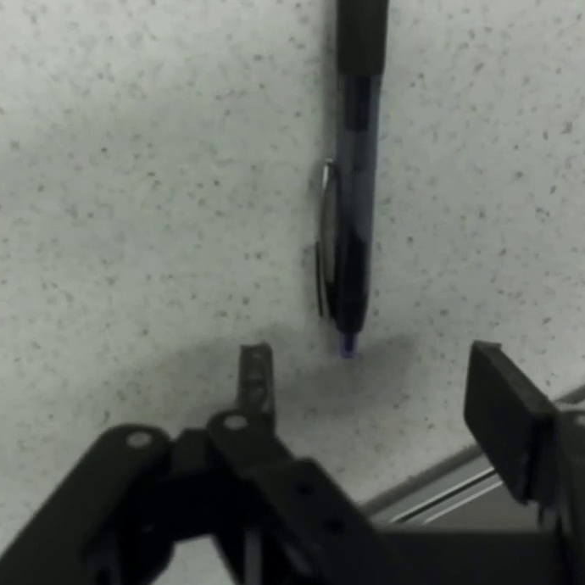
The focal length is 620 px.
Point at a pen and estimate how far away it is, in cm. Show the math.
Pixel: (346, 219)
Edges: (322, 175), (374, 179)
Apparent span = √((374 − 322)² + (179 − 175)²) = 52 px
Real span ≈ 1.3 cm
Depth = focal length × real span ÷ apparent span = 620 × 1.3 ÷ 52 = 15.5 cm
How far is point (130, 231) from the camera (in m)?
0.166
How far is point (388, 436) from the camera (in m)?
0.210
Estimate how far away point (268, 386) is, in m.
0.140
